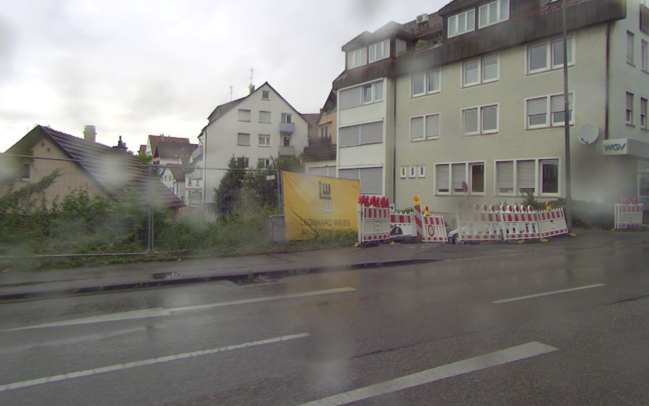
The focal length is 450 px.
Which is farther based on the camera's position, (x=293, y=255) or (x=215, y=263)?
(x=293, y=255)

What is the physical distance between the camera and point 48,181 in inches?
609

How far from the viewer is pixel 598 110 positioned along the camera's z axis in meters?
21.2

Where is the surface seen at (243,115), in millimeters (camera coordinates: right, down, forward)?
(-9608, -9987, 51734)

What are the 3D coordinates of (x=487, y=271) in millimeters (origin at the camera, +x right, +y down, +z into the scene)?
(5427, 2192, 15456)

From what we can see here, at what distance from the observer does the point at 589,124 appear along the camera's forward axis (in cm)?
2116

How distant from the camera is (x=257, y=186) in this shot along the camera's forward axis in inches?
1654

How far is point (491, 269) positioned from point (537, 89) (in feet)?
38.9

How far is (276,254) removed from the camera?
10566 mm

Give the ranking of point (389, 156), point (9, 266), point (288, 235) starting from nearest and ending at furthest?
point (9, 266), point (288, 235), point (389, 156)

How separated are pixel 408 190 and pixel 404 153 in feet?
7.70

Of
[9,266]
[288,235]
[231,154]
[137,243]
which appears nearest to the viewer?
[9,266]

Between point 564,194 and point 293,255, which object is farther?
point 564,194

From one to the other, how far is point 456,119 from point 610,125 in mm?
7852

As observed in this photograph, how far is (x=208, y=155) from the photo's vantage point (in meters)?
50.2

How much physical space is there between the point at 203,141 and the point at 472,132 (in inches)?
1359

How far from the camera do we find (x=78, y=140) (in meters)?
18.1

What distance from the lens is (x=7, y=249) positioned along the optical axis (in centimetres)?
808

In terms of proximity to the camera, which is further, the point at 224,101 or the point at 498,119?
the point at 224,101

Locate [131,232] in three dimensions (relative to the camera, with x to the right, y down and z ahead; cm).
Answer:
(-427, 63, 959)

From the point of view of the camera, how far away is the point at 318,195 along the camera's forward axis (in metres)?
12.9

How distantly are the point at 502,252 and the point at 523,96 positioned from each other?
440 inches

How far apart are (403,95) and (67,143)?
20.7 metres
